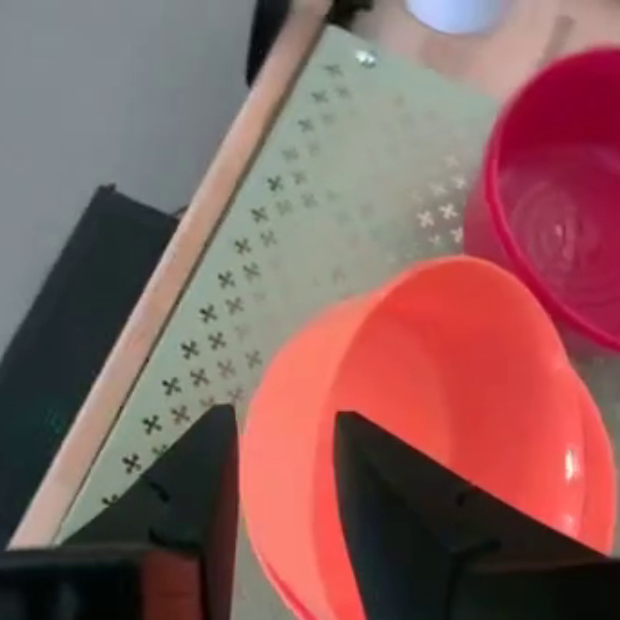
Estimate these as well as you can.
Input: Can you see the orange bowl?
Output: yes
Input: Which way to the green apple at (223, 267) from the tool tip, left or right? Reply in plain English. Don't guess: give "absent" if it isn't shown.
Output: absent
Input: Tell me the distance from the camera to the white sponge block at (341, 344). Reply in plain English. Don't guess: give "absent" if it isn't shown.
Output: absent
